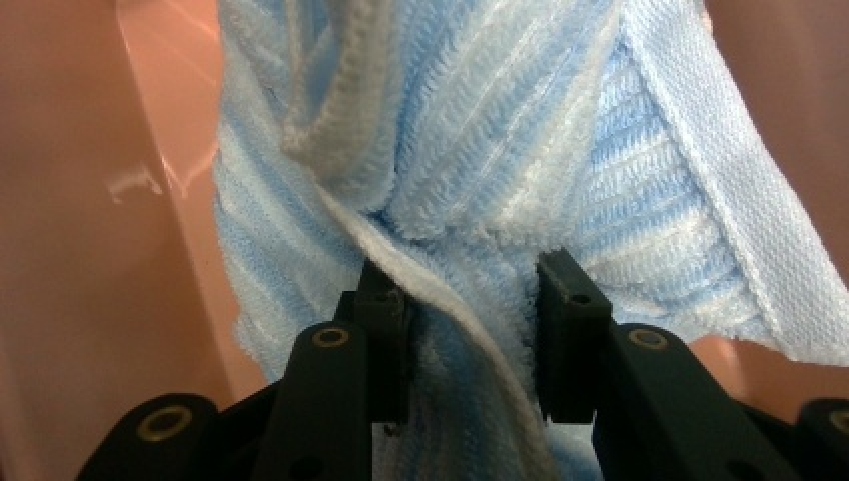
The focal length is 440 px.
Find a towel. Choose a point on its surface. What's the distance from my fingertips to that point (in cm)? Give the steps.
Where the fingertips would meet: at (461, 269), depth ≈ 11.4 cm
Towel: at (471, 181), depth ≈ 8.5 cm
Forward = object depth - fingertip depth = 8.5 - 11.4 = -2.9 cm
Right of the fingertips ≈ 0.0 cm
Down from the fingertips ≈ -1.9 cm
Distance = sqrt(forward^2 + right^2 + down^2) = sqrt((-2.9)^2 + 0.0^2 + (-1.9)^2) = 3.5 cm
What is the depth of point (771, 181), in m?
0.087
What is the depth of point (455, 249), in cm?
8.8
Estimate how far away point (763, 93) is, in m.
0.116
